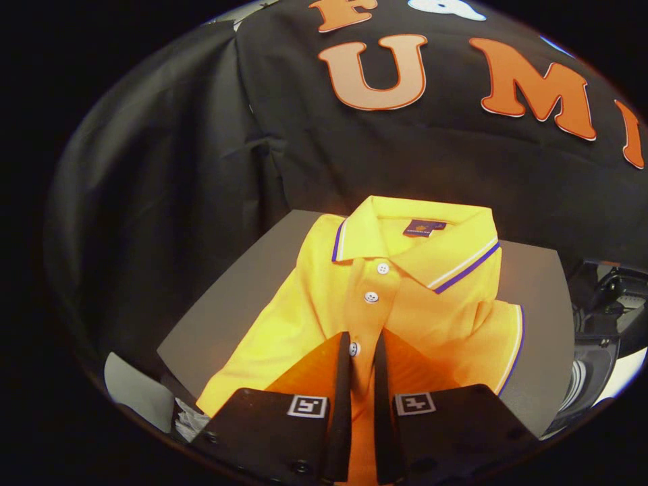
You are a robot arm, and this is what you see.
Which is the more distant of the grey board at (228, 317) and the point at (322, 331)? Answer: grey board at (228, 317)
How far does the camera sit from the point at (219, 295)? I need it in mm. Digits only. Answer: 226
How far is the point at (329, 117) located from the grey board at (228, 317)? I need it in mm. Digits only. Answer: 722
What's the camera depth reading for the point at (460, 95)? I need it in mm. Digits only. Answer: 353
